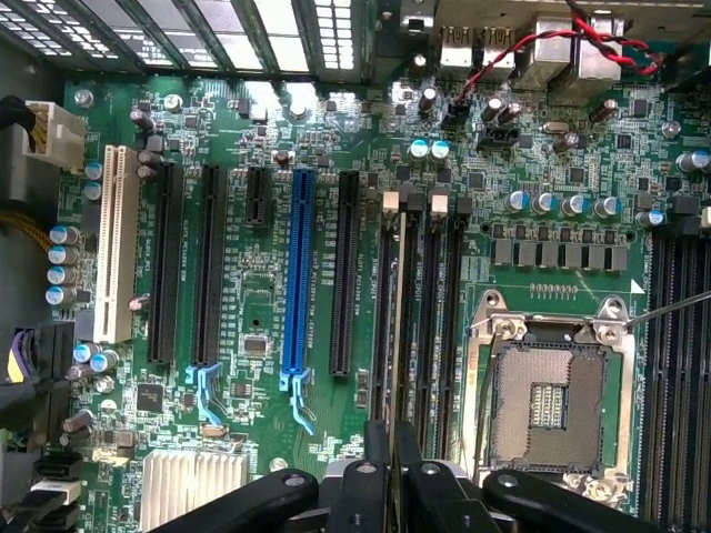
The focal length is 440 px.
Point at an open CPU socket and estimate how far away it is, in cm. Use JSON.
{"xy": [551, 404], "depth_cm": 19.8}
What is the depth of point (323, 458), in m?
0.20
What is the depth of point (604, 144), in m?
0.20
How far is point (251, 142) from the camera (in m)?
0.20
